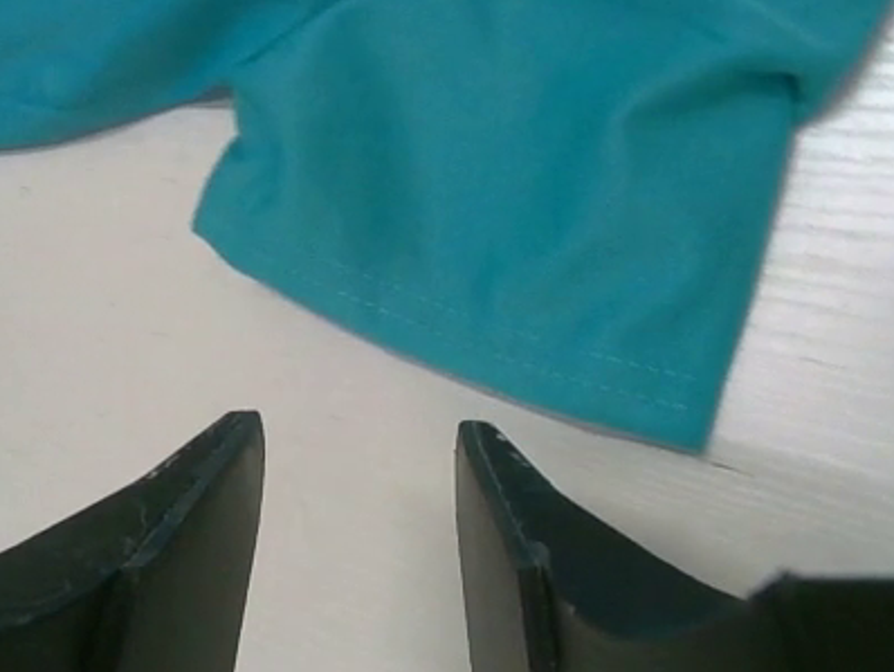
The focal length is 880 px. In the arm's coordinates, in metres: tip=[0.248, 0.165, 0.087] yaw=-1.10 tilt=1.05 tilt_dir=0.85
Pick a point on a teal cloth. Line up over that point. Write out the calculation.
Teal cloth: pixel (522, 34)
Spot straight below the gripper: (533, 429)
Error right in the picture ≈ 0.000 m
Error up in the picture ≈ 0.095 m
Picture right, in the arm's axes = (cos(yaw), sin(yaw)) = (cos(-1.10), sin(-1.10)) = (0.454, -0.891)
Picture up, in the arm's axes = (-sin(yaw), cos(yaw)) = (0.891, 0.454)
Move = error right × picture right + error up × picture up = 0.000 × (0.454, -0.891) + 0.095 × (0.891, 0.454) = (0.085, 0.043) m
Target = tip + move = (0.248, 0.165) + (0.085, 0.043) = (0.333, 0.208) m
Length of the move = √(0.085² + 0.043²) = 0.095 m
Already lined up (within 0.02 m)? 0.095 ≥ 0.02, so no
